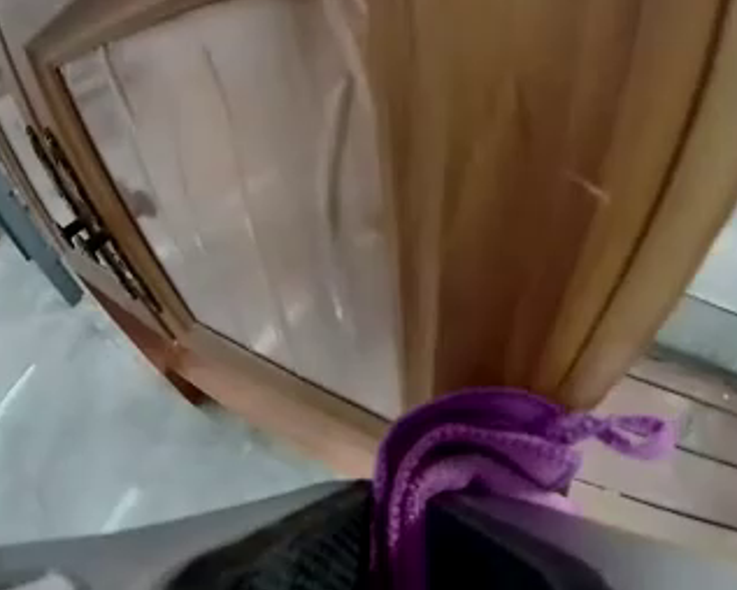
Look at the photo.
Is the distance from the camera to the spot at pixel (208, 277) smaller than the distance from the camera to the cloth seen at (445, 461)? no
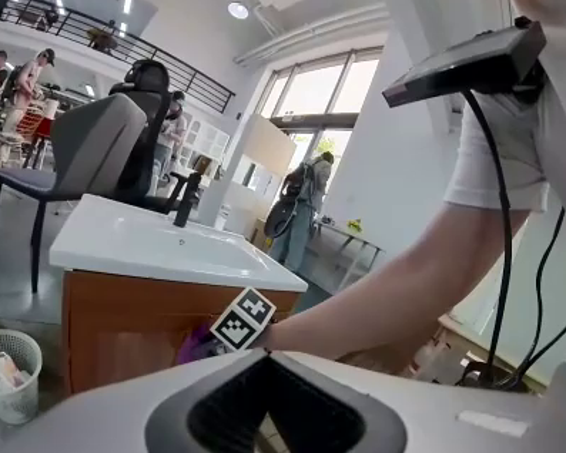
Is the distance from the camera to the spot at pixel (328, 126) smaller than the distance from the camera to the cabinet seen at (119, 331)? no
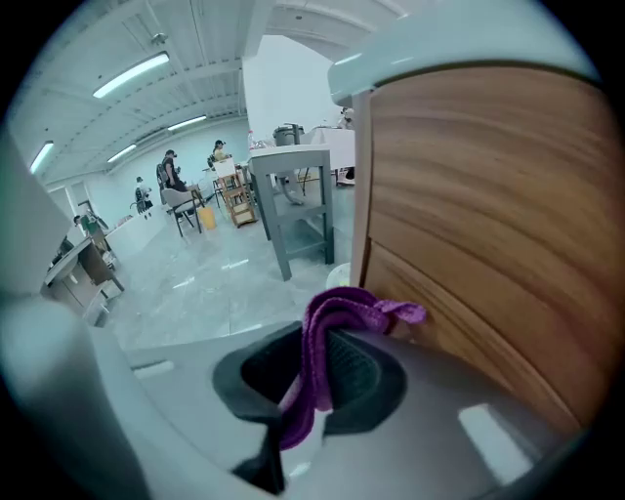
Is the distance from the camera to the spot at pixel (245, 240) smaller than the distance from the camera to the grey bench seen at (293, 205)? no
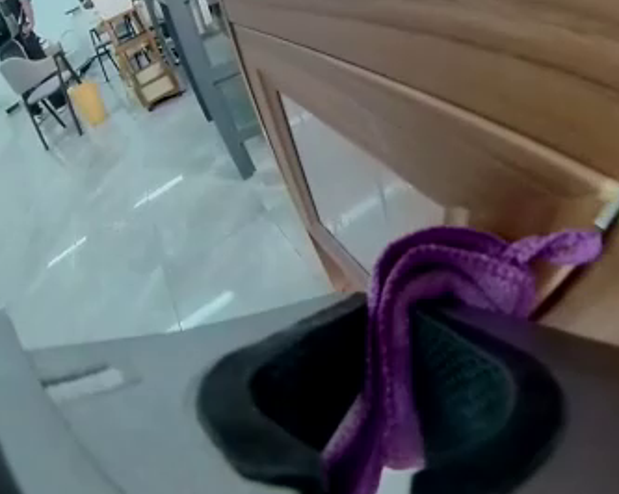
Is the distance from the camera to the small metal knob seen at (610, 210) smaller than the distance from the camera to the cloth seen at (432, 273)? yes
